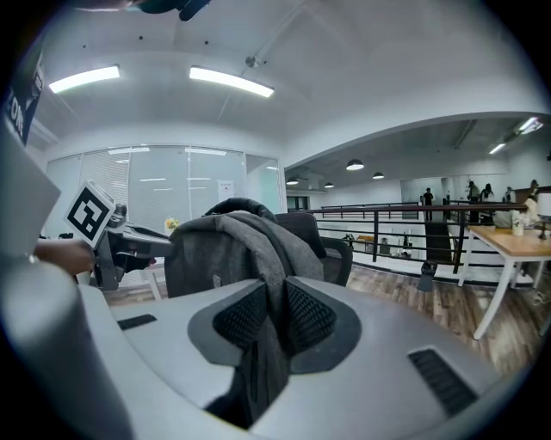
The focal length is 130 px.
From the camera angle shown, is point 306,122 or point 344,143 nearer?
point 344,143

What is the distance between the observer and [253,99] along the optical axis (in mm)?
2253

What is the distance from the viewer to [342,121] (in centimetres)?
204.0

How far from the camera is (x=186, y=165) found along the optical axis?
2.092 meters

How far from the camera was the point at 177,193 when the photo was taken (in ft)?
6.641

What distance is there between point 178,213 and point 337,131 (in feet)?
11.183

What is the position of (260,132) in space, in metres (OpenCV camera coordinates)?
(-0.453, -2.150, 2.991)

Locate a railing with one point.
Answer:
[405,224]

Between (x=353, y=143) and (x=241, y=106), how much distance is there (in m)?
2.640

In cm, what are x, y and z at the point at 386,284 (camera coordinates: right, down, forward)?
(146.6, 92.4, 133.9)

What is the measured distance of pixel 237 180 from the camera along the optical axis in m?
2.722

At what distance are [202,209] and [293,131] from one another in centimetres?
296.9

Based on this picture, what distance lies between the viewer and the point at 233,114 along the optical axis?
2.515 meters

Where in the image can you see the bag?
(219, 253)

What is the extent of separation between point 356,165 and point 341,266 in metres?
4.086

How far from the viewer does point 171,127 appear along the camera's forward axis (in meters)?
1.832

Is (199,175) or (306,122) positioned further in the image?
(306,122)

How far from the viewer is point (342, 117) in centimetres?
201.5
